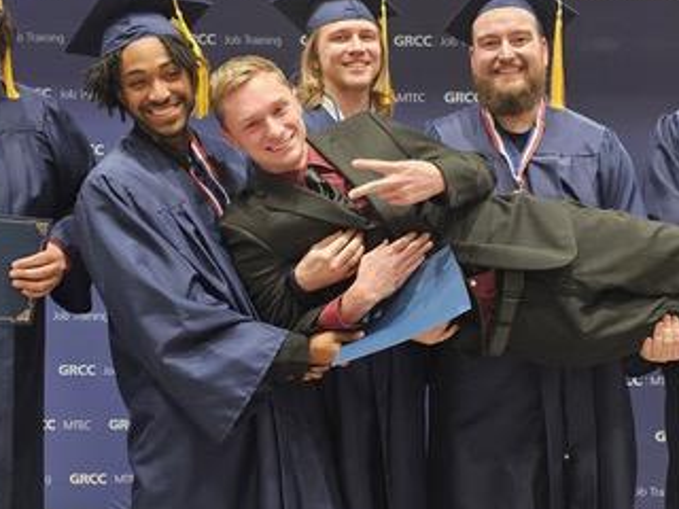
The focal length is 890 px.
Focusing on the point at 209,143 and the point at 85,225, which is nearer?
the point at 85,225

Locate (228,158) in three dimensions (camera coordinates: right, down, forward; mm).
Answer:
(-259, -227, 2069)

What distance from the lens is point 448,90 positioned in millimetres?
3370

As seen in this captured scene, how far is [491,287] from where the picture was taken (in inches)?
71.4

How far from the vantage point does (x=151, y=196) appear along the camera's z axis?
69.3 inches

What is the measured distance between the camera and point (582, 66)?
3319 millimetres

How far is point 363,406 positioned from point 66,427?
2029mm

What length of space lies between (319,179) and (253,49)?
174cm

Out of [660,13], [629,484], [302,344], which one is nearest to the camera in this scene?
[302,344]

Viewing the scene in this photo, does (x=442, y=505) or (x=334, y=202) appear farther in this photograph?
(x=442, y=505)

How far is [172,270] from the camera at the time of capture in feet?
5.65

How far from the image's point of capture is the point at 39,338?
6.90ft

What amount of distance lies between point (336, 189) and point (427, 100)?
1.70 meters

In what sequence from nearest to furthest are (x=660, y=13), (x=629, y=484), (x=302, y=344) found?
(x=302, y=344), (x=629, y=484), (x=660, y=13)

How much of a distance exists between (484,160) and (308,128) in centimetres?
54

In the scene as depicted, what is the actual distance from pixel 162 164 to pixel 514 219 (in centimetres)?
73

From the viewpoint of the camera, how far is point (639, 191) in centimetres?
216

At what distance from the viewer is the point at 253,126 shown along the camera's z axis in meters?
1.73

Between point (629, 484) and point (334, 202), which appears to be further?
point (629, 484)

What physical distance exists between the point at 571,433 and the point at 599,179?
1.97 ft

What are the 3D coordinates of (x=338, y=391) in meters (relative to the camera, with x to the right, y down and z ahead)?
(0.00, 0.30, 1.94)

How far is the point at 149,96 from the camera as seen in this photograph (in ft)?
6.03

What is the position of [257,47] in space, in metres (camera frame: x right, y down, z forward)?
(-0.31, -0.80, 3.40)
